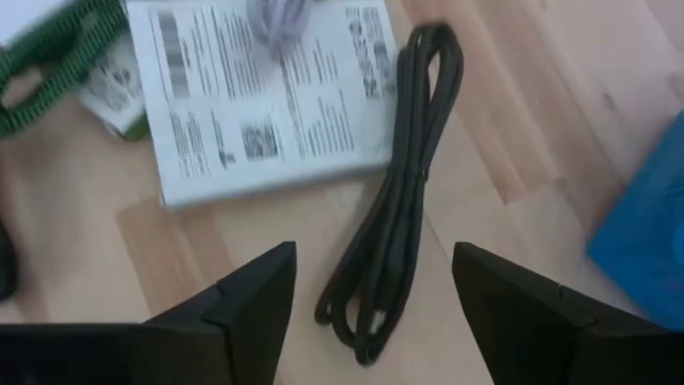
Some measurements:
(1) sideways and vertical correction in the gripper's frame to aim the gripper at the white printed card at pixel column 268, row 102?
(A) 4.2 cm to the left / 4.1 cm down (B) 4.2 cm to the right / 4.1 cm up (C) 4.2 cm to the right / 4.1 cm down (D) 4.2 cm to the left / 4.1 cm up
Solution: (D) 4.2 cm to the left / 4.1 cm up
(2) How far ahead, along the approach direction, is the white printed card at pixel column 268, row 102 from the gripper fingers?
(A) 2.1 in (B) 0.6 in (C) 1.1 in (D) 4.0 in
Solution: (A) 2.1 in
